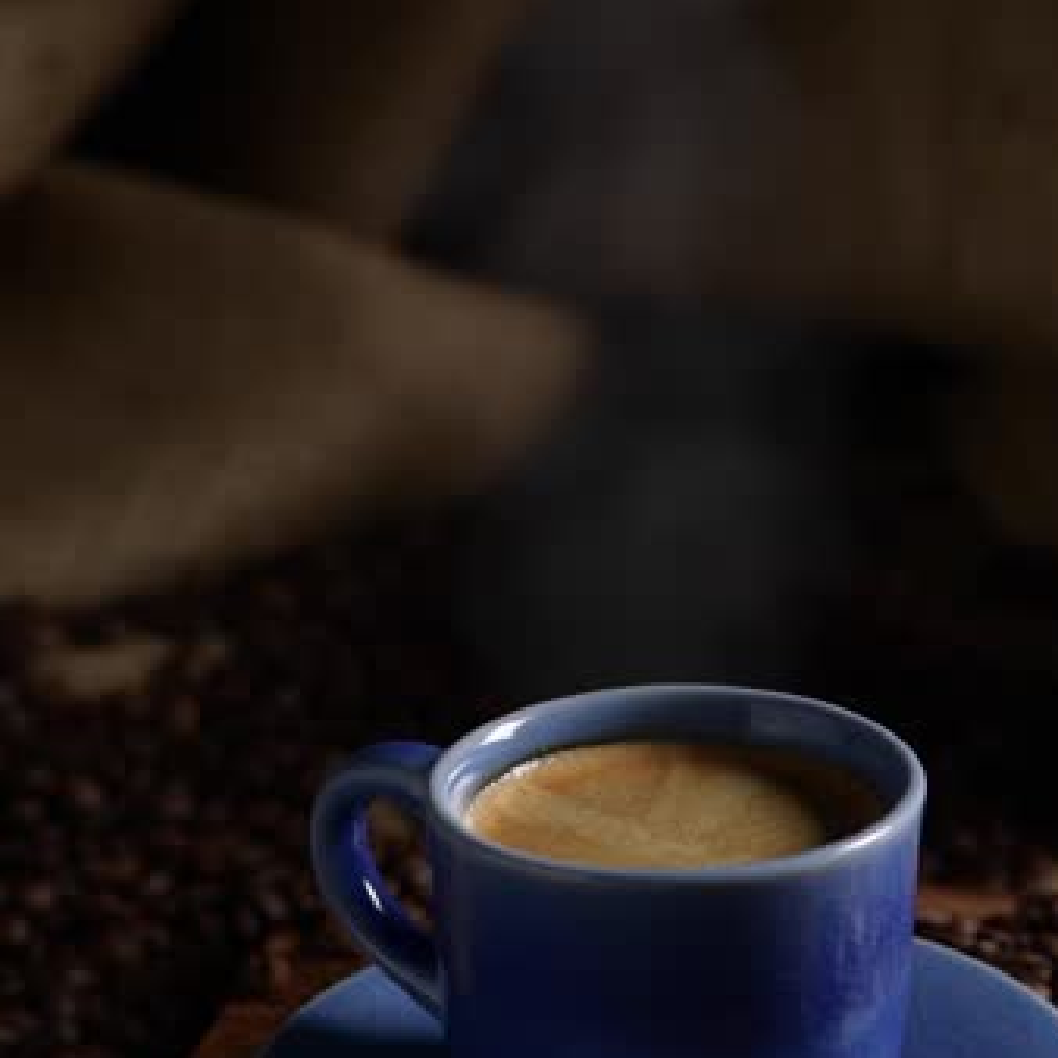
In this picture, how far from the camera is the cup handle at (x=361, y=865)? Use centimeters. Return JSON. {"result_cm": 74.1}
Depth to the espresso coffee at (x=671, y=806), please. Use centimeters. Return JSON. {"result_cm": 72.9}
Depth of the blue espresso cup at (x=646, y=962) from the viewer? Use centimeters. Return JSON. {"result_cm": 68.7}
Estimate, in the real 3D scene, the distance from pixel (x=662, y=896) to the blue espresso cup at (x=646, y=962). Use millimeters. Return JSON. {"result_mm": 11}
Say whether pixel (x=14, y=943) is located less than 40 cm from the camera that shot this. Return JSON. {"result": false}
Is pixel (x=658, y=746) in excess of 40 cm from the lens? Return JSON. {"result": true}
